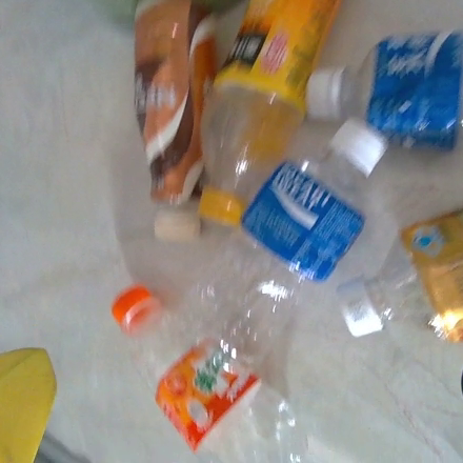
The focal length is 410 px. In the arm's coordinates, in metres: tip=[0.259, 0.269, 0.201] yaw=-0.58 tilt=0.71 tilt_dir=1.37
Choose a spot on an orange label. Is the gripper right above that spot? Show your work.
Orange label: at (201, 386)
Going straight down, the gripper lands at: (344, 316)
Gap right in the image ≈ -0.078 m
Gap up in the image ≈ -0.038 m
Image right, in the arm's axes = (cos(yaw), sin(yaw)) = (cos(-0.58), sin(-0.58)) = (0.836, -0.548)
Image up, in the arm's axes = (-sin(yaw), cos(yaw)) = (0.548, 0.836)
Move = gap right × image right + gap up × image up = -0.078 × (0.836, -0.548) + (-0.038) × (0.548, 0.836) = (-0.086, 0.011) m
Target = tip + move = (0.259, 0.269) + (-0.086, 0.011) = (0.173, 0.280) m
Distance to move = √((-0.086)² + 0.011²) = 0.087 m
Lined up (within 0.02 m)? 0.087 ≥ 0.02, so no
